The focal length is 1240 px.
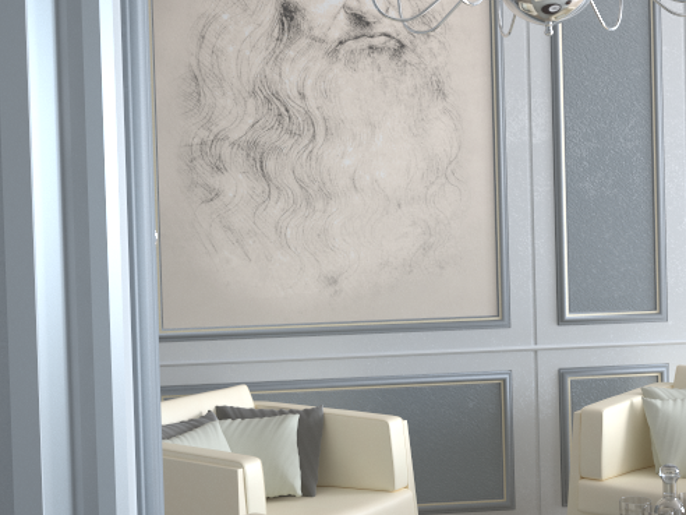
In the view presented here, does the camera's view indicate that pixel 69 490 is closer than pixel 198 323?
Yes

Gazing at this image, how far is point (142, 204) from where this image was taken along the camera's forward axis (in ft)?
2.62

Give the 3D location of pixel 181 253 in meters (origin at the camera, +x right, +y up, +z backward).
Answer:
(-0.57, 0.02, -4.33)

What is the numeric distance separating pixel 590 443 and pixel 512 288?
79 cm

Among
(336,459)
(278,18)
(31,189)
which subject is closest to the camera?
(31,189)

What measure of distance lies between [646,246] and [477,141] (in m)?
0.73

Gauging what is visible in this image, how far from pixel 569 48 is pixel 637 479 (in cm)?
156

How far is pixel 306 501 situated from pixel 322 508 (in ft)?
0.41

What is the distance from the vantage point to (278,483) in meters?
3.76

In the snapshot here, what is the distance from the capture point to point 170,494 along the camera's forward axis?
11.1 feet

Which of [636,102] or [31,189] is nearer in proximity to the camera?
[31,189]

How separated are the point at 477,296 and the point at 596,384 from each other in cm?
55

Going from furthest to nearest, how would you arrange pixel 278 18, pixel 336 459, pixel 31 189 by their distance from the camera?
pixel 278 18, pixel 336 459, pixel 31 189

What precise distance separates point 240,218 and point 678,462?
65.4 inches

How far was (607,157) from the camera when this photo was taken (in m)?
4.53

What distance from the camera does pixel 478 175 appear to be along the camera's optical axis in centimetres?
446

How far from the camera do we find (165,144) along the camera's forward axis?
4300 millimetres

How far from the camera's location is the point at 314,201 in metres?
4.39

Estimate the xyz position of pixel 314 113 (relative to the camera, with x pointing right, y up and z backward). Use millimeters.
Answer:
(-102, 509, -4367)

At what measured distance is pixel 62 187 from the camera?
72 cm

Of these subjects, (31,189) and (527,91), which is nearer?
(31,189)

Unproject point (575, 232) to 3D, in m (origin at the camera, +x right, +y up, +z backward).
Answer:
(0.84, 0.09, -4.52)

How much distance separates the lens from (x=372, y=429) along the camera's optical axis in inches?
150
